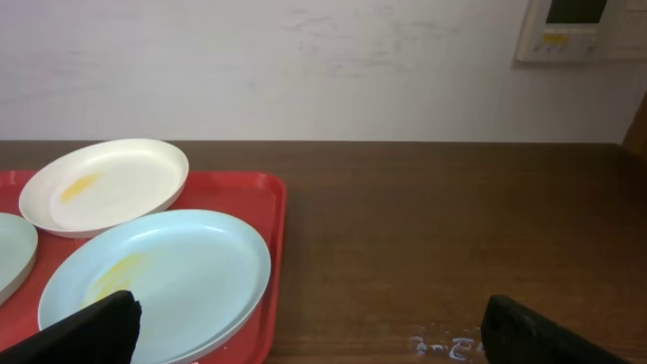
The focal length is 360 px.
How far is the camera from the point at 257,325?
29.9 centimetres

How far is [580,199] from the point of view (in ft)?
1.598

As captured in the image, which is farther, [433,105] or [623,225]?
[433,105]

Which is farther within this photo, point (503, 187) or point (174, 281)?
point (503, 187)

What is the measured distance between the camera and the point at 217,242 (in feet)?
1.212

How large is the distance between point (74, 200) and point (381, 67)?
468 mm

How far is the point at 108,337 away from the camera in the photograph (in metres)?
0.080

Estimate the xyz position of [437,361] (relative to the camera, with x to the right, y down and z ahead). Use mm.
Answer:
(86, 137, 279)

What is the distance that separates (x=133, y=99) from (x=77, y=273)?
0.356m

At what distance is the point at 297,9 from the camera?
526 mm

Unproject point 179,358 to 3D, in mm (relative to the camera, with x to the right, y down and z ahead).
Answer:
(-101, 125, 250)

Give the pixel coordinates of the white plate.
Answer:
(106, 185)

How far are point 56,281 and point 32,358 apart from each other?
0.299 m

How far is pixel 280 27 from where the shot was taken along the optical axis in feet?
1.760

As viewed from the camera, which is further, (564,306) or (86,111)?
(86,111)

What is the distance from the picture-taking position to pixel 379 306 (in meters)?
0.321

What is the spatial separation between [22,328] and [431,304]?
0.344 meters

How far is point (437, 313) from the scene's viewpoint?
1.044ft
